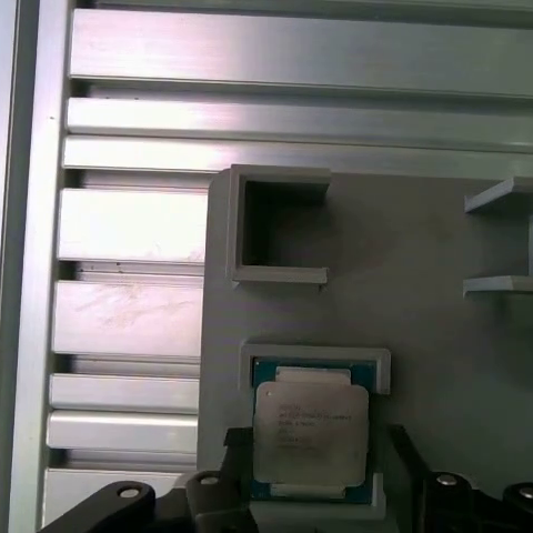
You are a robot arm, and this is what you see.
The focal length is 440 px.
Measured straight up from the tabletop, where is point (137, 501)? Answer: It's 8.7 centimeters up.
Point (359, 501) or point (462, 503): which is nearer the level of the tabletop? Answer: It's point (359, 501).
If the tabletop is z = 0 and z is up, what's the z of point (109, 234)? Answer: It's 0.0 centimeters up.
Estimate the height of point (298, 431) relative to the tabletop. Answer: It's 2.3 centimeters up.
